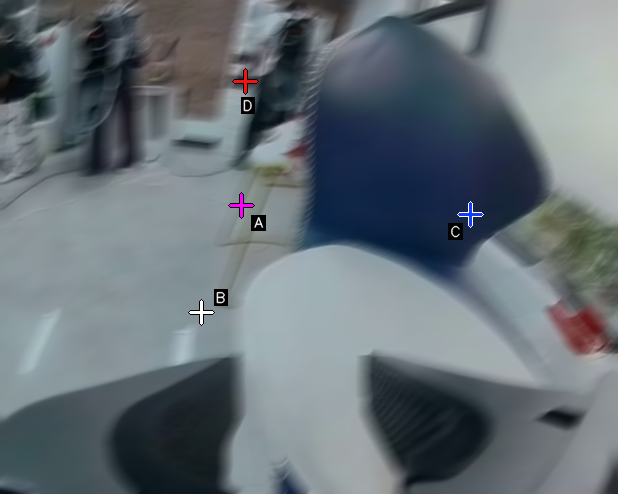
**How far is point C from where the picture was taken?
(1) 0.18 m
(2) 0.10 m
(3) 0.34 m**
(3)

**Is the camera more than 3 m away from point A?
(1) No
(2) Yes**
(1)

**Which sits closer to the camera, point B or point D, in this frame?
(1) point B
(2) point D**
(1)

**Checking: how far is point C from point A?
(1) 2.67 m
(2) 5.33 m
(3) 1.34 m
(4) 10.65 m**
(3)

